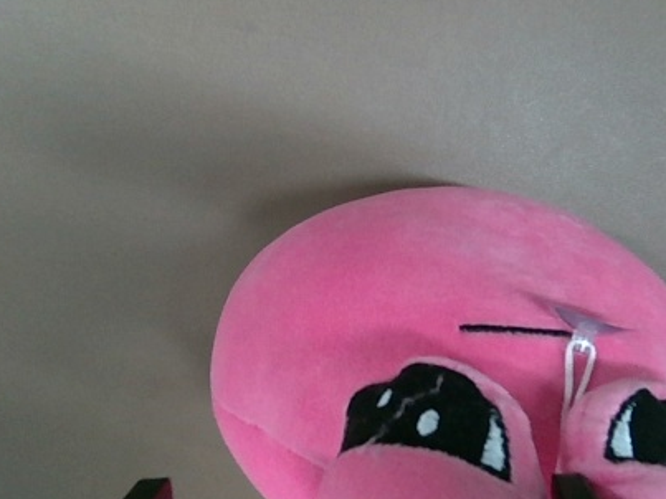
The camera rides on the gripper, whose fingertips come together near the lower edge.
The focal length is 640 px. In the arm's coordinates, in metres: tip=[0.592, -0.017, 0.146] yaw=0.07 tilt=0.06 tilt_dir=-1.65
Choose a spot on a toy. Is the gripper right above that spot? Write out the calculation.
Toy: at (418, 304)
Where the gripper would land: (363, 488)
Error right in the image ≈ 0.015 m
Error up in the image ≈ 0.041 m
Image right, in the arm's axes = (cos(yaw), sin(yaw)) = (cos(0.07), sin(0.07)) = (0.998, 0.070)
Image up, in the arm's axes = (-sin(yaw), cos(yaw)) = (-0.070, 0.998)
Move = error right × image right + error up × image up = 0.015 × (0.998, 0.070) + 0.041 × (-0.070, 0.998) = (0.012, 0.042) m
Target = tip + move = (0.592, -0.017) + (0.012, 0.042) = (0.604, 0.025) m
Length of the move = √(0.012² + 0.042²) = 0.044 m
Lined up (within 0.02 m)? 0.044 ≥ 0.02, so no
